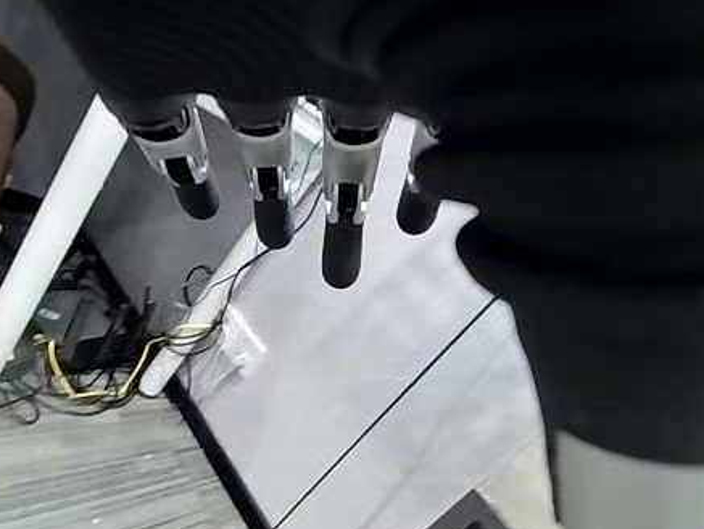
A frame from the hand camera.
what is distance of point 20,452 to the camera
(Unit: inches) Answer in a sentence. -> Point 20,452 sits 28.0 inches from the camera.
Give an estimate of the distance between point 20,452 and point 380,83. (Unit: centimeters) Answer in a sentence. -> distance from point 20,452 to point 380,83 is roughly 88.0 centimeters
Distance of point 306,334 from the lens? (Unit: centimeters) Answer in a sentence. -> The distance between the lens and point 306,334 is 92.6 centimeters.
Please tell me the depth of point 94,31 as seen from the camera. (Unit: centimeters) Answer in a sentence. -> Point 94,31 has a depth from the camera of 6.6 centimeters.
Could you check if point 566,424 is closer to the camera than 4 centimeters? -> nope
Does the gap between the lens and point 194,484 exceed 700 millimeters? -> yep
